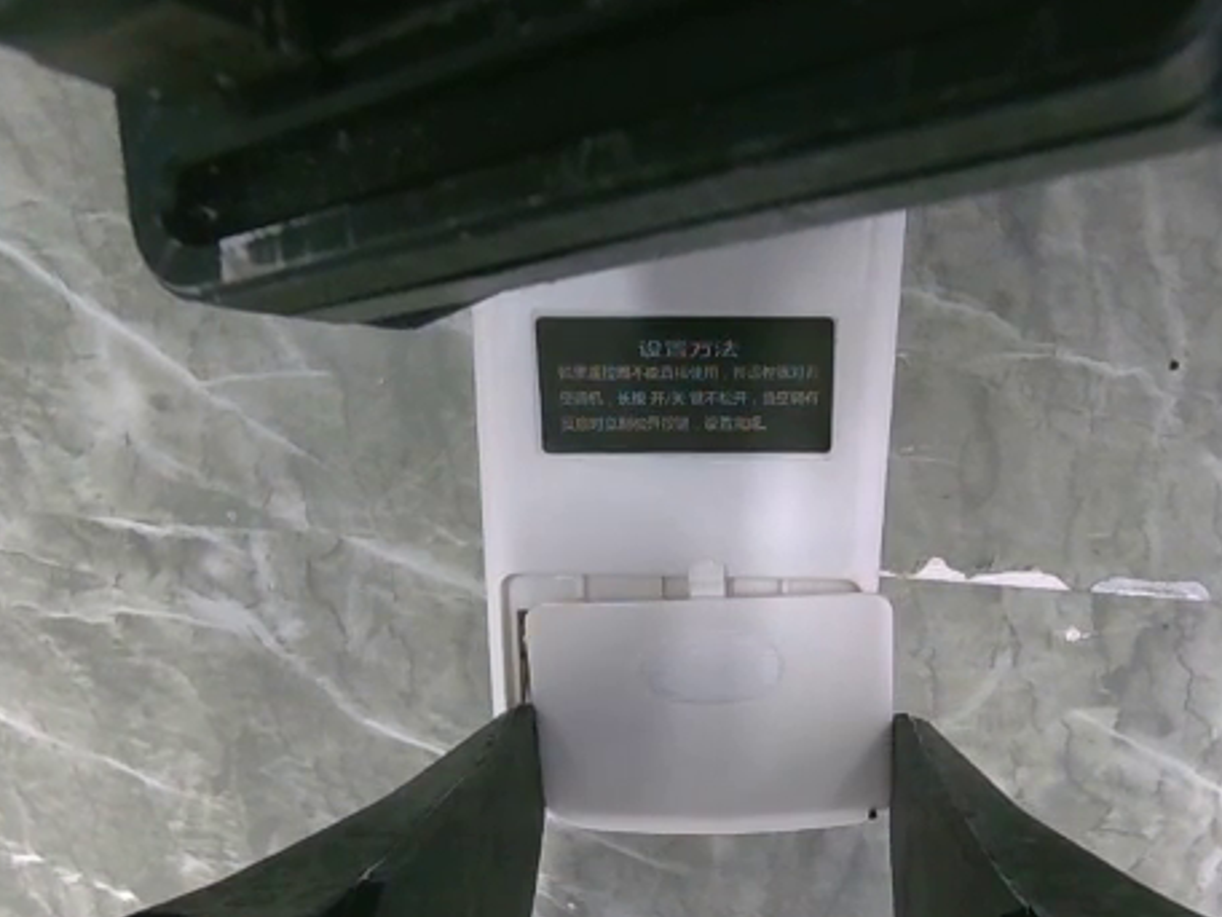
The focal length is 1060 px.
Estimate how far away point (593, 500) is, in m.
0.14
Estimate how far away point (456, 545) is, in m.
0.16
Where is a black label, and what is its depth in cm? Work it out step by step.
Location: (631, 384)
Endpoints: (542, 384), (832, 384)
Apparent span = 832 - 542 = 290 px
Physical span ≈ 3.6 cm
Distance = focal length × physical span / apparent span = 1060 × 3.6 / 290 = 13.2 cm
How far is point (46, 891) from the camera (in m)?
0.18
